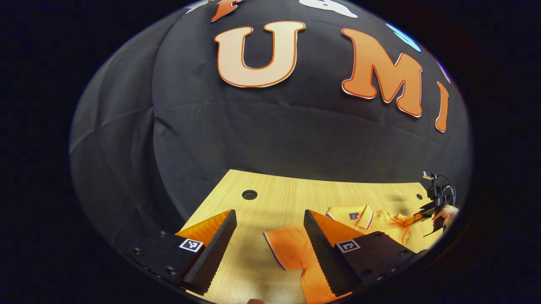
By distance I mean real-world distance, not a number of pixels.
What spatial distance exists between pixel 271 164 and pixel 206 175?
30.7cm

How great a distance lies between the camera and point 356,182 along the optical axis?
0.499m

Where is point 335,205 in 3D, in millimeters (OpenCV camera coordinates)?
(225, 199, 402)

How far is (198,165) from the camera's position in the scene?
542 mm

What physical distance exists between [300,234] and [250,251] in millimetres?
145

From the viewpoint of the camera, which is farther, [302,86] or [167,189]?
[167,189]

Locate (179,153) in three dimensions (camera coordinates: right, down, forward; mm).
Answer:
(-394, -7, 495)

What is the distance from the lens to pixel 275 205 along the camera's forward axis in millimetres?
416

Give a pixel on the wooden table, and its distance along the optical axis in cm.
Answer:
(279,190), 49.2 cm

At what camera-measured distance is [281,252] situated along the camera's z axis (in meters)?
0.252

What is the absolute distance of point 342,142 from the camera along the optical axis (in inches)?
16.90

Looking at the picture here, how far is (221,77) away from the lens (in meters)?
0.392

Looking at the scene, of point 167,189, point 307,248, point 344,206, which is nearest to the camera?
point 307,248

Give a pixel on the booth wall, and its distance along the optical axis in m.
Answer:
(270,135), 0.482 m

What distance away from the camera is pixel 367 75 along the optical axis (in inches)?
9.88

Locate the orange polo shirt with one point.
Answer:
(380, 223)

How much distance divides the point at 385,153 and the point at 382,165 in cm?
6.4

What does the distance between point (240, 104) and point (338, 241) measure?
19.29 inches

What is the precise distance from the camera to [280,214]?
1.246 ft

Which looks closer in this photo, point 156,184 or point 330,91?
point 330,91
